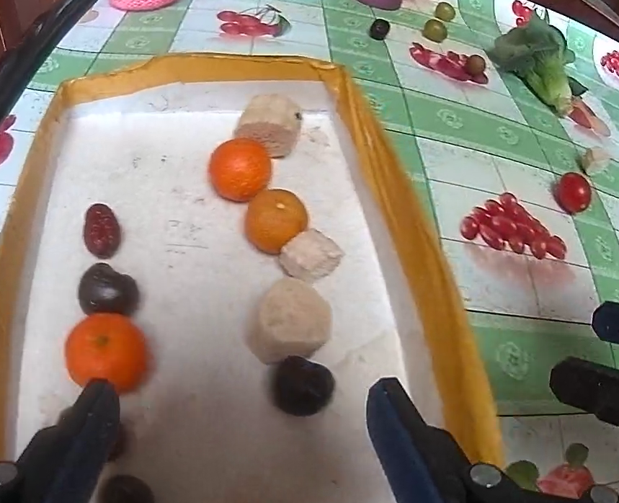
Query: Which is more close to camera, the wrinkled red date near <102, 228> or the dark round plum near <303, 385>?
Result: The dark round plum is nearer the lens.
Query: distance from camera to point <388, 57>?
Result: Looks like 38.1 centimetres.
Query: I need to know which is nearer the camera, point <131, 191> or point <180, 487>.
Result: Point <180, 487>.
Query: In terms of depth, which comes first from the camera: point <122, 44> or point <118, 214>?
Result: Closer: point <118, 214>
Query: Check whether point <568, 91> lies at a greater depth than point <148, 501>. (Y/N)
Result: Y.
Query: How far is point <568, 91> located from the dark round plum near <303, 385>?
Result: Around 42.1 centimetres, point to point.
